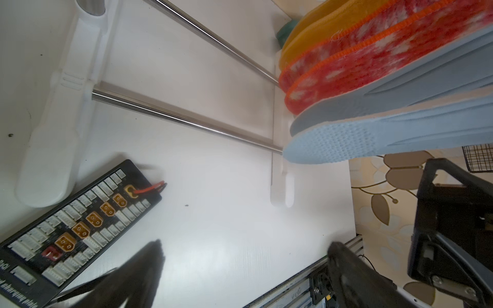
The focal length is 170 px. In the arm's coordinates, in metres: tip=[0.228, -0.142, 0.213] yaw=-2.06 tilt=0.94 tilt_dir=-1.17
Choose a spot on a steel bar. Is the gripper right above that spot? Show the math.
Steel bar: at (252, 64)
Going straight down, the gripper lands at: (154, 215)
Offset right in the image: about 0.179 m
Offset up in the image: about 0.311 m
Image right, in the arm's axes = (cos(yaw), sin(yaw)) = (cos(-2.06), sin(-2.06)) = (-0.470, -0.883)
Image up, in the arm's axes = (-sin(yaw), cos(yaw)) = (0.883, -0.470)
Move = offset right * image right + offset up * image up = 0.179 * (-0.470, -0.883) + 0.311 * (0.883, -0.470) = (0.190, -0.304) m
New position = tip + move = (0.228, -0.142) + (0.190, -0.304) = (0.418, -0.446) m
Length of the move = sqrt(0.190^2 + (-0.304)^2) = 0.358 m
Lined up (within 0.02 m)? 0.358 >= 0.02, so no
